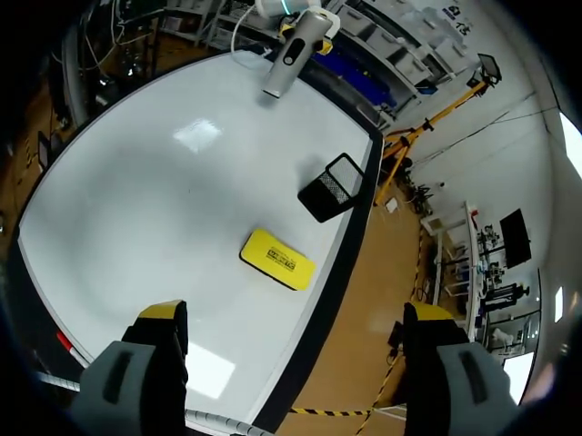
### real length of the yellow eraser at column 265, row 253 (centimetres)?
Roughly 11.0 centimetres

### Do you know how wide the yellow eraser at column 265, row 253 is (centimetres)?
Roughly 5.0 centimetres

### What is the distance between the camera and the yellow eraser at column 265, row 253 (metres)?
Roughly 0.266 metres

